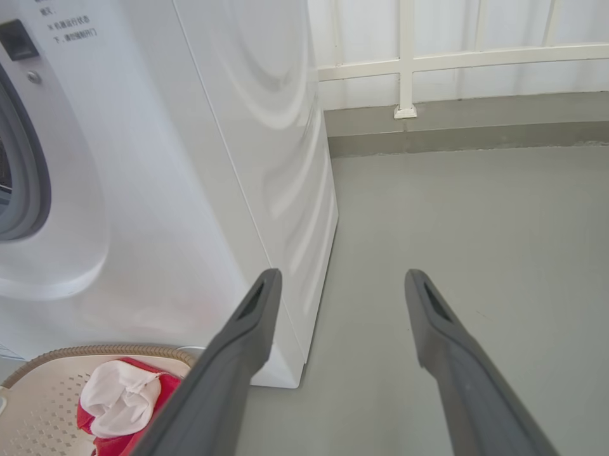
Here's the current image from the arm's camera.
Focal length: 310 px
Q1. please estimate depth for point 384,111
Report lengths in millimetres. Return JSON.
A1. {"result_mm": 1038}

Q2. How far away from the viewer does point 198,322 sit (millimetres)? Return JSON.
A2. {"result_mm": 366}

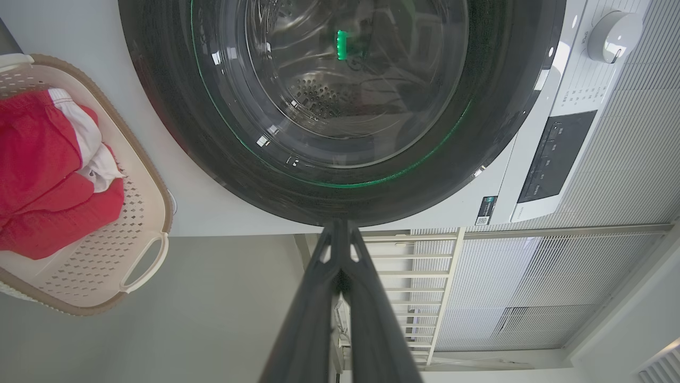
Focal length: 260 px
Q3. please estimate depth for point 265,94
Report lengths in millimetres. Return JSON.
A3. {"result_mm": 390}

Q4. How far away from the viewer does point 156,235 sit (millimetres)? Return JSON.
A4. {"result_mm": 428}

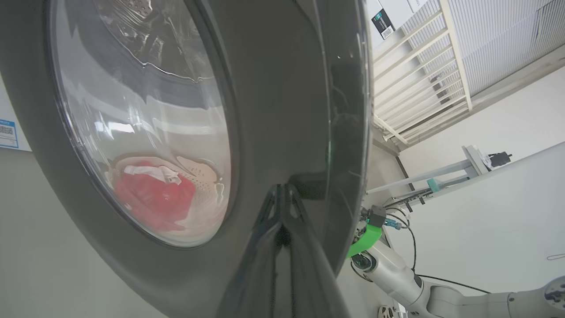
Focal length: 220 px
Q5. please estimate depth for point 62,289
Report lengths in millimetres. Return JSON.
A5. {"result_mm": 441}

Q6. How far away from the viewer does point 92,284 sit (millimetres)? Return JSON.
A6. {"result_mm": 479}

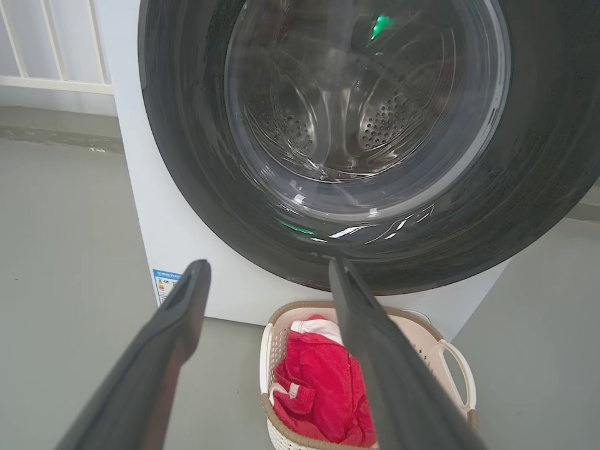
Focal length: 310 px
Q7. please estimate depth for point 386,69
Report lengths in millimetres. Return JSON.
A7. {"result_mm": 385}

Q8. How far away from the viewer does point 250,357 sit (millimetres)? Return JSON.
A8. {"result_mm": 608}

